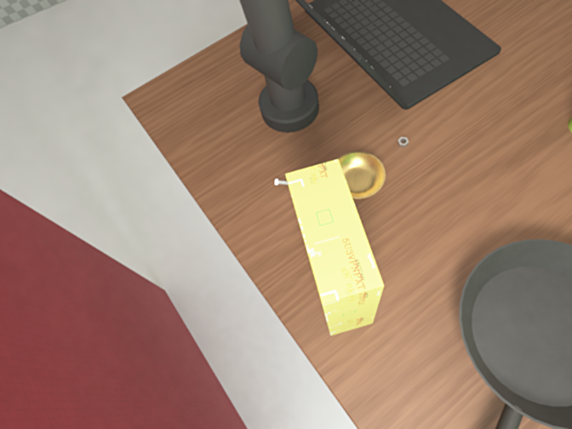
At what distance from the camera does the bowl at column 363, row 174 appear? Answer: It's about 0.675 metres away.
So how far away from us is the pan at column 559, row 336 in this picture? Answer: About 0.526 metres.
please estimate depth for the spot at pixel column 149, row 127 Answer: The depth is 0.787 metres.
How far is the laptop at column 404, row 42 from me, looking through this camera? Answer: Maybe 0.774 metres.
